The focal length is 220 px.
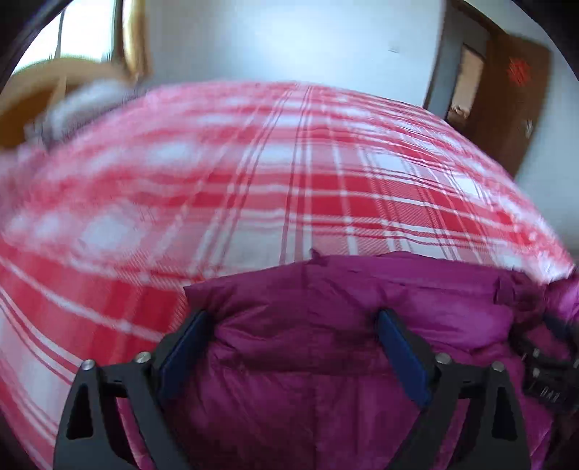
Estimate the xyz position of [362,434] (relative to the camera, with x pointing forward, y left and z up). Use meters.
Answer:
(0.075, -0.033, -0.088)

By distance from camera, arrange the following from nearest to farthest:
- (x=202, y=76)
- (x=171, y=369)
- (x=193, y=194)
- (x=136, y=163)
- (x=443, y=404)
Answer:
(x=443, y=404) < (x=171, y=369) < (x=193, y=194) < (x=136, y=163) < (x=202, y=76)

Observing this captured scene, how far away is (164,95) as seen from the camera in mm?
708

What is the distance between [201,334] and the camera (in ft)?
0.327

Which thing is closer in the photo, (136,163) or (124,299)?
(124,299)

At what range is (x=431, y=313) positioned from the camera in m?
0.109

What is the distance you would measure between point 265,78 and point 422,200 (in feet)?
6.427

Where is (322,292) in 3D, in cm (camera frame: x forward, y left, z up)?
(11.5, -1.6, -2.3)

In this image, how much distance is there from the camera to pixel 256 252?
174mm

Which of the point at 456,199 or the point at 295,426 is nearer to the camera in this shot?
the point at 295,426

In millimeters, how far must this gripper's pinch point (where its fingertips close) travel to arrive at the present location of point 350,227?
103

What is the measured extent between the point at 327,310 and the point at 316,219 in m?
0.110

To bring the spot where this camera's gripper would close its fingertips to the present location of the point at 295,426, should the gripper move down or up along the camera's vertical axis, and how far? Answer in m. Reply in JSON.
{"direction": "down", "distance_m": 0.048}

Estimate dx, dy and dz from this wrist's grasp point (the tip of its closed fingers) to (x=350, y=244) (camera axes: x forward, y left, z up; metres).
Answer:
(0.055, -0.050, 0.038)

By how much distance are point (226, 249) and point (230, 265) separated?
17 mm

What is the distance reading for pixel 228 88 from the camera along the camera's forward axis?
2.303ft

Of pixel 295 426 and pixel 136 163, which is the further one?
pixel 136 163

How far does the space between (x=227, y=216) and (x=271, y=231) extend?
0.150 ft

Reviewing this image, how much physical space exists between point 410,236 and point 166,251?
226 millimetres

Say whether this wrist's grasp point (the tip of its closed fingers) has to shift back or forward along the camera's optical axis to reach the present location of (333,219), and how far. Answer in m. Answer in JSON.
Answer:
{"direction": "forward", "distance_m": 0.075}

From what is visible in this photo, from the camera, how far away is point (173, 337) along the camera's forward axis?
0.082 metres

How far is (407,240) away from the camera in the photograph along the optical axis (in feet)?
0.637

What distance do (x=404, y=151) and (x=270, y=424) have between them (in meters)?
0.415

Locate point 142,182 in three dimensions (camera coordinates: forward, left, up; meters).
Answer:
(0.227, 0.190, 0.085)

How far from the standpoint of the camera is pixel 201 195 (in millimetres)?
221

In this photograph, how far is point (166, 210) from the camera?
201mm

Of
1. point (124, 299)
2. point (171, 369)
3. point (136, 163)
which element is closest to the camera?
point (171, 369)
